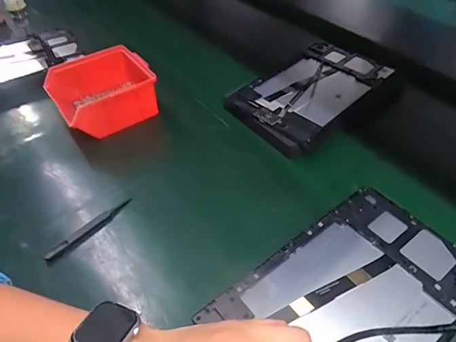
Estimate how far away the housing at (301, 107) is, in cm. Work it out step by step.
Edge pixels: (223, 106), (400, 80)
Physical span parallel to the image plane ≈ 27.7 cm
Span in the image = √((400 - 223)² + (106 - 80)²) = 179 px
Focal length ≈ 380 px
Distance = focal length × physical span / span in the image = 380 × 27.7 / 179 = 58.8 cm
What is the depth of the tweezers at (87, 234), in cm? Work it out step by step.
Edge pixels: (46, 261), (131, 198)
Physical span parallel to the image plane ≈ 11.9 cm
Span in the image = √((131 - 46)² + (261 - 198)²) = 106 px
Distance = focal length × physical span / span in the image = 380 × 11.9 / 106 = 42.7 cm
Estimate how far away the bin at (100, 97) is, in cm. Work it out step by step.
Edge pixels: (58, 110), (154, 73)
Physical span parallel to the image plane ≈ 15.2 cm
Span in the image = √((154 - 58)² + (110 - 73)²) = 103 px
Distance = focal length × physical span / span in the image = 380 × 15.2 / 103 = 56.1 cm
